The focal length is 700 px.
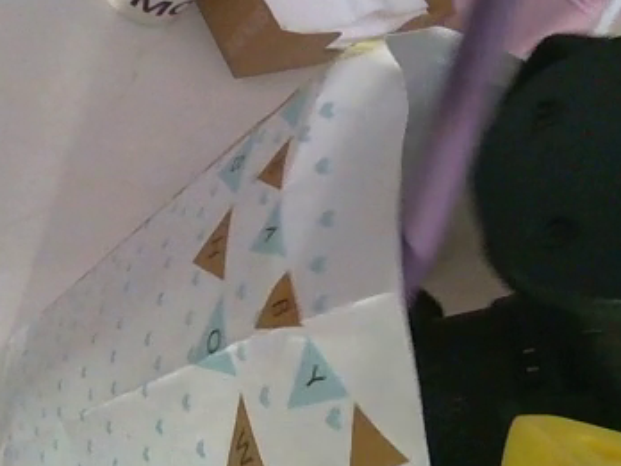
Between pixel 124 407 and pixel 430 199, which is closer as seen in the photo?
pixel 430 199

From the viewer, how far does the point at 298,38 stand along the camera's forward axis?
1.521 ft

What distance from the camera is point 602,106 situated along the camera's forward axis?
0.136 metres

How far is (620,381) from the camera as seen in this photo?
5.36 inches

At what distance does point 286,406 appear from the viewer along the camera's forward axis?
128 millimetres

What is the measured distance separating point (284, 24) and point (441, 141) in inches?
14.68

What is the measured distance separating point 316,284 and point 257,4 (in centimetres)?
35.9

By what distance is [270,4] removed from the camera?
0.461m

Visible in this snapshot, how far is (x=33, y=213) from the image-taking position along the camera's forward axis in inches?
14.07

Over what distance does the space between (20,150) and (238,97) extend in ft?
0.538

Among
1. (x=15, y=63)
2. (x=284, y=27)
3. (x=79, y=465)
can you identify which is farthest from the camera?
(x=284, y=27)

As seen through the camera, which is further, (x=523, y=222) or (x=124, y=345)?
(x=124, y=345)

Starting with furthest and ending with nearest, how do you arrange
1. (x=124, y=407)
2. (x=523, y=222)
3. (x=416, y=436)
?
(x=124, y=407)
(x=523, y=222)
(x=416, y=436)

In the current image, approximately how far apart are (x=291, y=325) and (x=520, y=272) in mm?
41

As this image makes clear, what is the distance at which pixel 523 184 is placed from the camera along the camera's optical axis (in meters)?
0.136

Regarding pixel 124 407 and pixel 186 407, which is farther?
pixel 124 407

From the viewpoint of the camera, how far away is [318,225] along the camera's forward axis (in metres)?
0.131

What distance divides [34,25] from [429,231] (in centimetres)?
35.5

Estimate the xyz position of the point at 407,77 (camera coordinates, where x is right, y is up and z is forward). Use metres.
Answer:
(0.018, 0.030, 0.136)

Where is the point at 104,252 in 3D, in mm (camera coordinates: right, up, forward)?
(-113, -11, 376)

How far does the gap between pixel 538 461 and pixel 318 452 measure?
4.3cm

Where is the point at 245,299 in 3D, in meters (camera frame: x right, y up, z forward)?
(-0.013, -0.013, 0.140)

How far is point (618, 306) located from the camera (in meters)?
0.117
